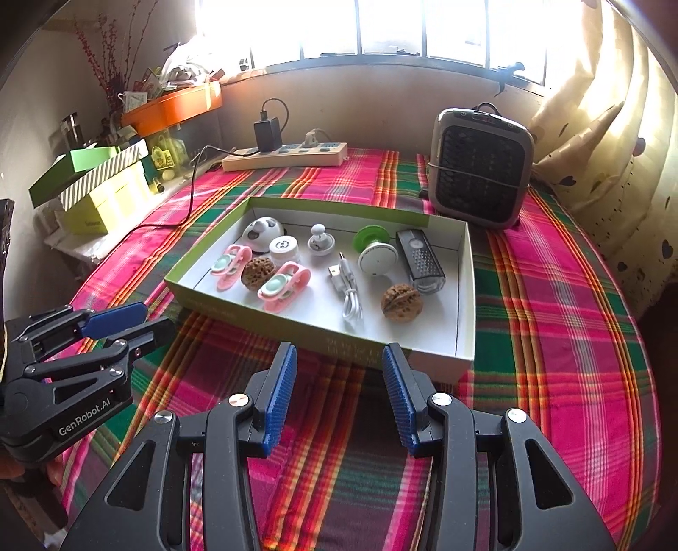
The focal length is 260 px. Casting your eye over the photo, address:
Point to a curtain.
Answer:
(614, 140)

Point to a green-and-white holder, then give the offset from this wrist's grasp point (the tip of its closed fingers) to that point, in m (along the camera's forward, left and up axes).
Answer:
(375, 250), offset (0.072, -0.029, 0.063)

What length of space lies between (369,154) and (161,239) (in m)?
0.404

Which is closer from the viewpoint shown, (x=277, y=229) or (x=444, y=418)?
(x=444, y=418)

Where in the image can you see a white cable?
(348, 292)

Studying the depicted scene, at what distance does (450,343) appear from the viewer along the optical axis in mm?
170

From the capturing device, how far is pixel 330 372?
6.49 inches

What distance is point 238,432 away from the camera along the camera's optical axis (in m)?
0.066

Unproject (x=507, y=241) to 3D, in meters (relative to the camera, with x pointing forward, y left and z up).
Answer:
(0.253, -0.198, 0.050)

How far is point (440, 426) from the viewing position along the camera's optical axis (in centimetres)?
6.9

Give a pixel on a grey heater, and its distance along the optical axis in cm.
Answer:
[481,168], 22.3 cm

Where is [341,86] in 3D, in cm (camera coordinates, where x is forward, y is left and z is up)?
(45.1, -1.0, 43.3)

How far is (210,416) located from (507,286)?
245mm

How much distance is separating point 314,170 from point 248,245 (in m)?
0.228

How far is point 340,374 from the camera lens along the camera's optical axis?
16.3 cm

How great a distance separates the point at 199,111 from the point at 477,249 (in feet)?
2.044

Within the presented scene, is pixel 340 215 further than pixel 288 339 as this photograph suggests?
Yes

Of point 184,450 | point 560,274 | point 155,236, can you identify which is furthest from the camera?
point 155,236

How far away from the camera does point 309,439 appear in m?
0.134

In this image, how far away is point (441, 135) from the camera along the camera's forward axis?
228mm

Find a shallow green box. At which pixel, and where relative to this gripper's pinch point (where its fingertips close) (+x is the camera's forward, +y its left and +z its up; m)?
[296,324], offset (0.022, 0.025, 0.013)

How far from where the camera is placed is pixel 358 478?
115mm
